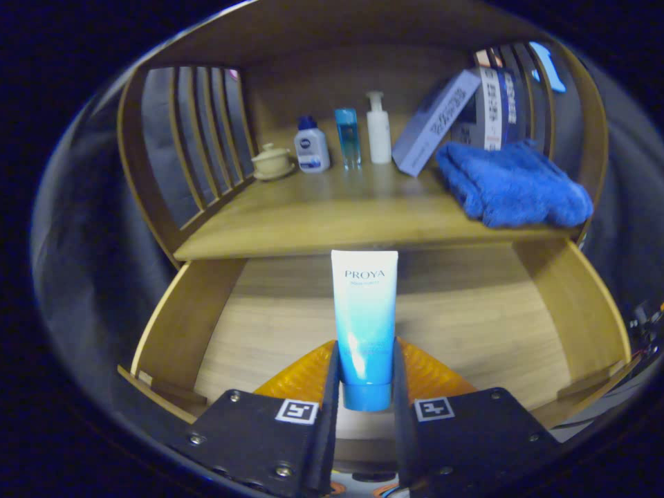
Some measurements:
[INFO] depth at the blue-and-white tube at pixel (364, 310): 11.9 cm.
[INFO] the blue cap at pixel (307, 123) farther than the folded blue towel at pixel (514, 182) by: 19.9 cm.
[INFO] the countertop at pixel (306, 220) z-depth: 26.4 cm.
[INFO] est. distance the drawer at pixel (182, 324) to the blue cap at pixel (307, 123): 42.2 cm.
